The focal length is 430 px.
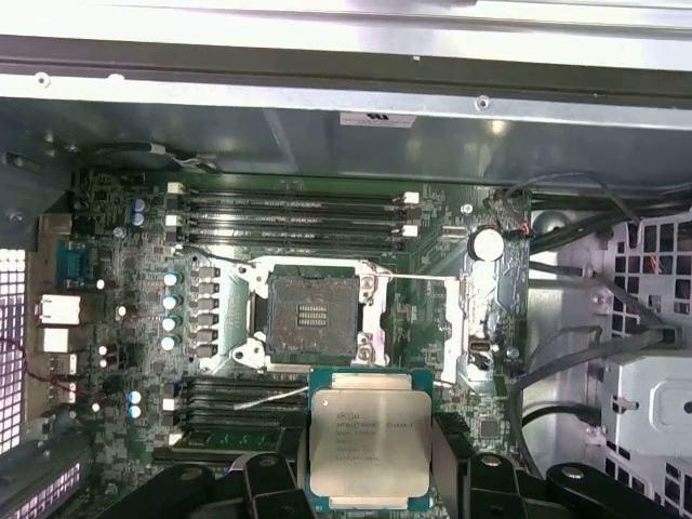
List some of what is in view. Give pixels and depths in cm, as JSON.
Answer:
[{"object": "socket", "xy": [315, 318], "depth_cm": 28.0}, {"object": "cpu", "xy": [370, 437], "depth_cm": 14.6}]

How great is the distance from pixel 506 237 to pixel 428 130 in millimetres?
133

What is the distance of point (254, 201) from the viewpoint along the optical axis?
0.282 m

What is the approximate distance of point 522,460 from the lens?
0.924 ft

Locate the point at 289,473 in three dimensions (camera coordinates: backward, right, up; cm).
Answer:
(-9.9, -1.3, -4.8)

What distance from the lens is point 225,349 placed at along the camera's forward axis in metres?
0.282

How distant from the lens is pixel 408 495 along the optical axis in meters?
0.147

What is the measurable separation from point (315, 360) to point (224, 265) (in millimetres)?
87

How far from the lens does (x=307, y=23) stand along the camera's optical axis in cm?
30.8

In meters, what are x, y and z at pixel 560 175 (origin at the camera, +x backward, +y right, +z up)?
(-0.249, 0.126, 0.052)

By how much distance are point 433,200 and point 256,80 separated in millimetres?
175

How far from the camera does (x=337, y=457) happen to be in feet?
0.478

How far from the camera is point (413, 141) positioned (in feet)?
0.653

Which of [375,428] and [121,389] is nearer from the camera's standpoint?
[375,428]

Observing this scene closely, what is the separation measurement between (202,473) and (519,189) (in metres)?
0.254

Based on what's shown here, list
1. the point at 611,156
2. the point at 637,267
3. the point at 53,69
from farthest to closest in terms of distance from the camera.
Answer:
the point at 637,267
the point at 611,156
the point at 53,69

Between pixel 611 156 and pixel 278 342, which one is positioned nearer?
pixel 611 156

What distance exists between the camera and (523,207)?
286mm
